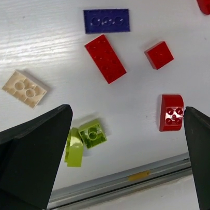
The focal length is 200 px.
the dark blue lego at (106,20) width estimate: 32 mm
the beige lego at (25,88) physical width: 30 mm
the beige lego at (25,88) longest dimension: 46 mm
